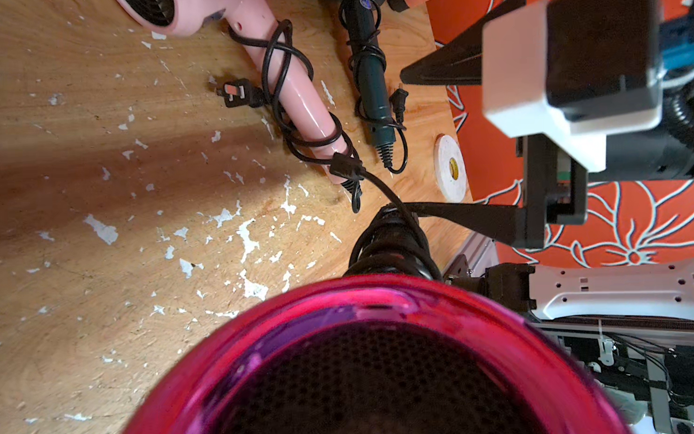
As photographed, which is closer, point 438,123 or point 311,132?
point 311,132

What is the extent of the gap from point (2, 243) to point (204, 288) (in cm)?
10.4

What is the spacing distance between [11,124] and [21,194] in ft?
0.115

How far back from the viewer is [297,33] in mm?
352

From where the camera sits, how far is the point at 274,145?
31.0cm

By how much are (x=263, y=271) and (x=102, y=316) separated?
0.111m

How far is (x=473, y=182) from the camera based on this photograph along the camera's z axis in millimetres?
761

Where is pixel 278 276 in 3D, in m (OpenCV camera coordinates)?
(-0.061, 0.051, 0.293)

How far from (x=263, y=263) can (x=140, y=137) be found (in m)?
0.123

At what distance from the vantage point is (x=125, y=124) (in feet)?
0.736

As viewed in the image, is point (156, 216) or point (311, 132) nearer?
point (156, 216)

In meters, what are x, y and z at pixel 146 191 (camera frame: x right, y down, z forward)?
(-0.134, -0.016, 0.227)

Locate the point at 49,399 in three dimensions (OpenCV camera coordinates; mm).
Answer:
(-157, 91, 180)

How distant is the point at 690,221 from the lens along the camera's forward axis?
1.758 feet

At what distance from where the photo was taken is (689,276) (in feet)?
1.058

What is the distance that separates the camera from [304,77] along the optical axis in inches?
11.20

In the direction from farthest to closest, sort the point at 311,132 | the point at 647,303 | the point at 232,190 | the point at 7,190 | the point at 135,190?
1. the point at 647,303
2. the point at 311,132
3. the point at 232,190
4. the point at 135,190
5. the point at 7,190

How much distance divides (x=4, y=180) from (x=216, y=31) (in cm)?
17.7

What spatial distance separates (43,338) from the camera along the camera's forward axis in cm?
18.2

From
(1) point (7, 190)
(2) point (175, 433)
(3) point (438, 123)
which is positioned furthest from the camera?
(3) point (438, 123)

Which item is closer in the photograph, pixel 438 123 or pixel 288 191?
pixel 288 191

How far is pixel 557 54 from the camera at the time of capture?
0.092m

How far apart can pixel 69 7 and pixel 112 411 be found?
23.0 cm
